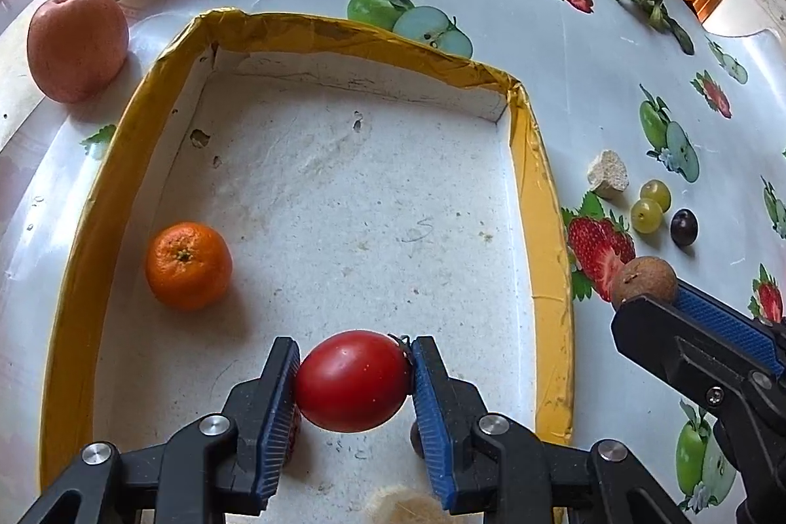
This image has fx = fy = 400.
Q: Which is farther away in this picture, the large apple at pixel (79, 31) or the small red tomato at pixel (352, 380)?
A: The large apple.
Q: How much jaw opening does the small red tomato at pixel (352, 380) require?
A: 3.2 cm.
